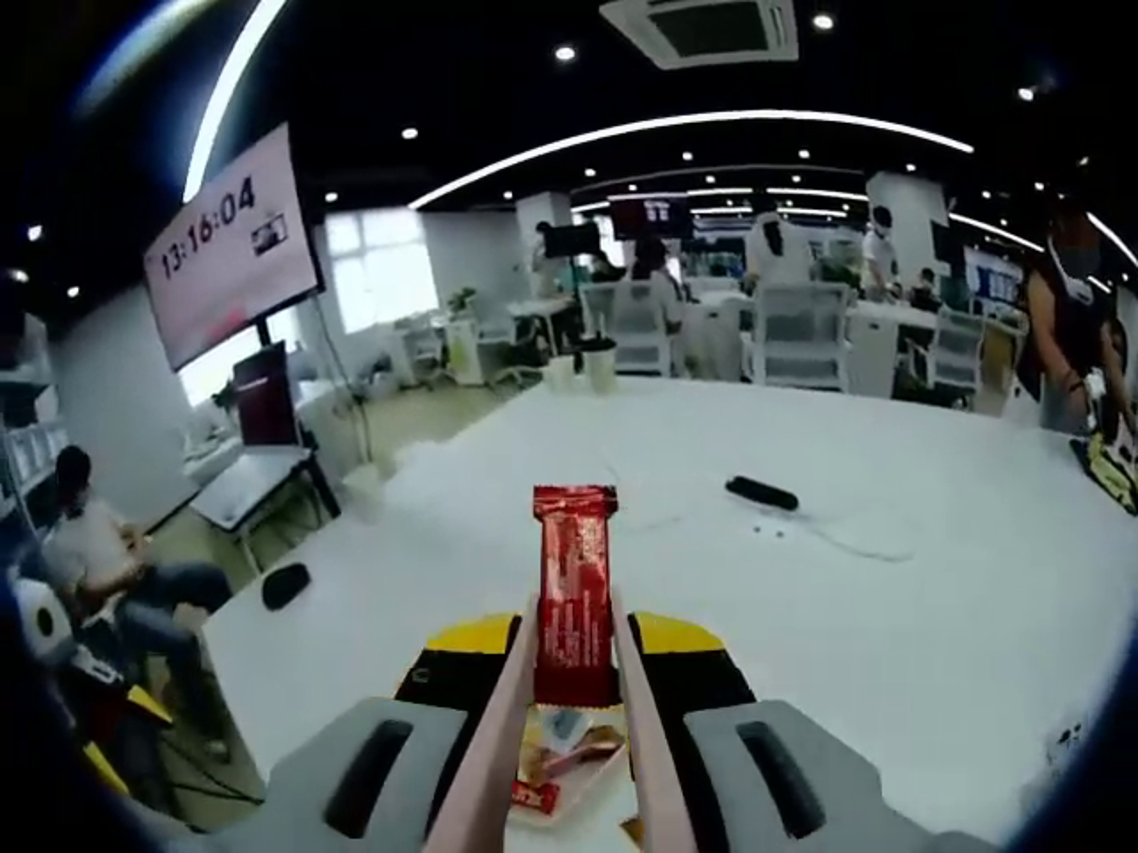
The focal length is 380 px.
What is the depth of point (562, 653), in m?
0.114
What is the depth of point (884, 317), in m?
1.825
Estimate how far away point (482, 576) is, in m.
0.455
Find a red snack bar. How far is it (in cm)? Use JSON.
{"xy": [575, 612], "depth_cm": 12.2}
